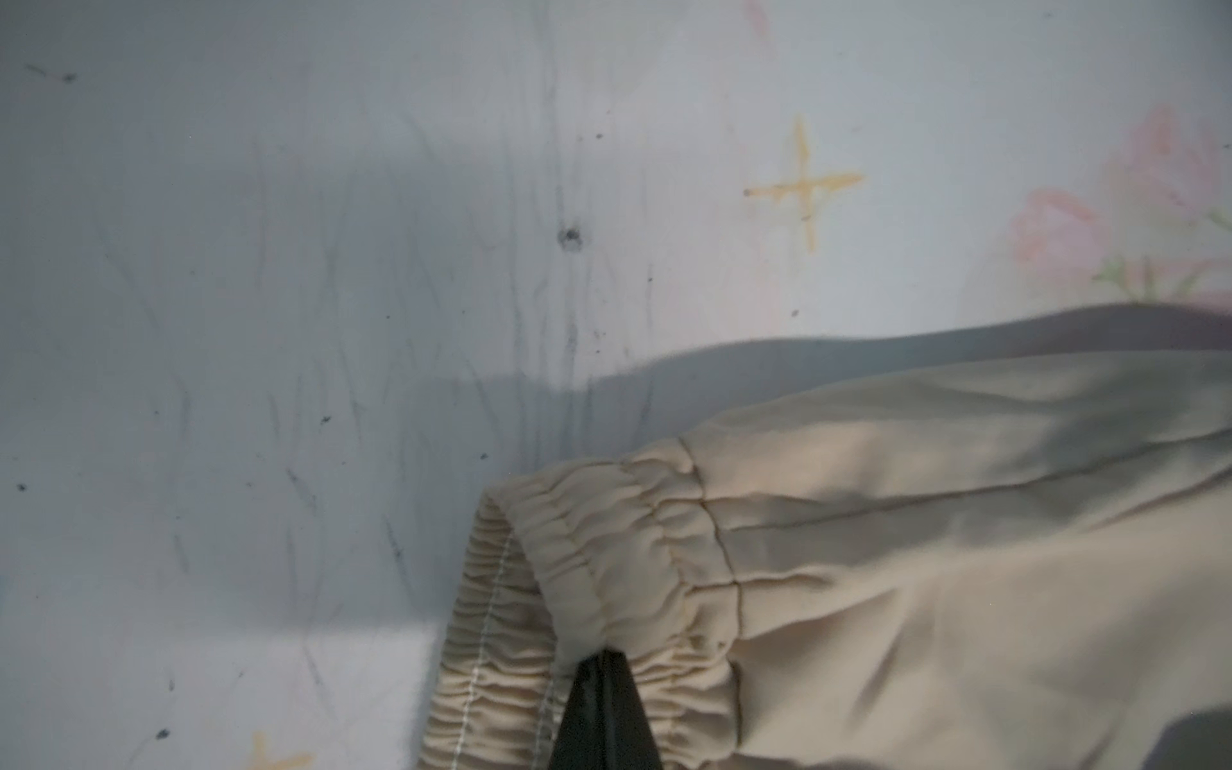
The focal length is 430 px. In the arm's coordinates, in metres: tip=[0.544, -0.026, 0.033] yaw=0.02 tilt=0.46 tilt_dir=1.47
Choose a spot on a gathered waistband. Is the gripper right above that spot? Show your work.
Gathered waistband: at (600, 566)
Spot straight below the gripper: (592, 625)
Gap right in the picture ≈ 0.001 m
Gap up in the picture ≈ 0.022 m
Picture right, in the arm's axes = (cos(yaw), sin(yaw)) = (cos(0.02), sin(0.02)) = (1.000, 0.020)
Picture up, in the arm's axes = (-sin(yaw), cos(yaw)) = (-0.020, 1.000)
Move = gap right × picture right + gap up × picture up = 0.001 × (1.000, 0.020) + 0.022 × (-0.020, 1.000) = (0.001, 0.022) m
New position = tip + move = (0.544, -0.026) + (0.001, 0.022) = (0.545, -0.004) m
Distance to move = √(0.001² + 0.022²) = 0.022 m
Lined up (within 0.02 m)? 0.022 ≥ 0.02, so no
